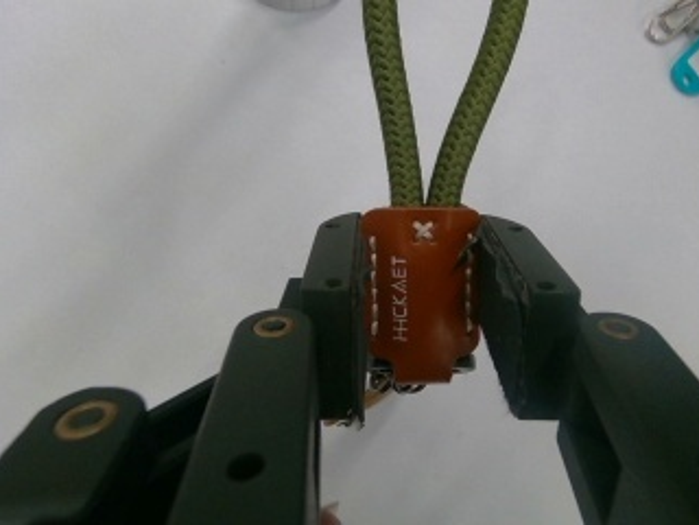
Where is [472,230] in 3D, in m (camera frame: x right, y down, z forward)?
(0.026, -0.007, 0.098)

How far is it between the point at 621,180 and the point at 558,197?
3.5cm

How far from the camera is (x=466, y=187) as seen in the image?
8.53 inches

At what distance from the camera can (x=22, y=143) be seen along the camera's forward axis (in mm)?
211

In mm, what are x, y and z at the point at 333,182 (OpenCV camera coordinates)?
(-7, -36, 214)

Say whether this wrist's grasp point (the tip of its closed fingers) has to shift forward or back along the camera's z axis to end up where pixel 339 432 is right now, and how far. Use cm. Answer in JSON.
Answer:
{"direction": "forward", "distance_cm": 9.2}

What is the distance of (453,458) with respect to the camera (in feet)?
0.655

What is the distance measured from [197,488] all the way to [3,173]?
212 millimetres

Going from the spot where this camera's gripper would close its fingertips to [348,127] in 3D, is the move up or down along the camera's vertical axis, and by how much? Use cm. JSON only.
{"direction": "up", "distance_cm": 5.7}

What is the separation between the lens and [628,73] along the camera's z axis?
0.229 metres

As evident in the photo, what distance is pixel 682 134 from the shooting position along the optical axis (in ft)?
0.743

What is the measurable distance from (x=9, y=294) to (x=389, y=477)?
0.171 meters

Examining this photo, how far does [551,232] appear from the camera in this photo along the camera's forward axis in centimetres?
21.6

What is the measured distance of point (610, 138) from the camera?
0.224 meters

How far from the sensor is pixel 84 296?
0.665ft

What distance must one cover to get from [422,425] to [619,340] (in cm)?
14.4

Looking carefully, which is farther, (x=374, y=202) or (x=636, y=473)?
(x=374, y=202)

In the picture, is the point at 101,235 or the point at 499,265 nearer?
the point at 499,265

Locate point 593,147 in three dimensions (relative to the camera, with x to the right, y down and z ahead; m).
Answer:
(0.120, -0.057, 0.223)

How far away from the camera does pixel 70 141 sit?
212mm

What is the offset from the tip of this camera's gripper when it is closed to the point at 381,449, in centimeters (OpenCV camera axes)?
(-0.1, 8.3, 9.2)

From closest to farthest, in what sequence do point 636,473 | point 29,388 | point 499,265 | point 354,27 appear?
point 636,473, point 499,265, point 29,388, point 354,27

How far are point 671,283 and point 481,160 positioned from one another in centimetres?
11.0

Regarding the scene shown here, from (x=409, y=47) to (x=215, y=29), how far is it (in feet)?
0.295

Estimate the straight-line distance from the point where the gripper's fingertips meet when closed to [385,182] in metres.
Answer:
0.113

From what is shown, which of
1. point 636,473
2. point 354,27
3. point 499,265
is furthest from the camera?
point 354,27
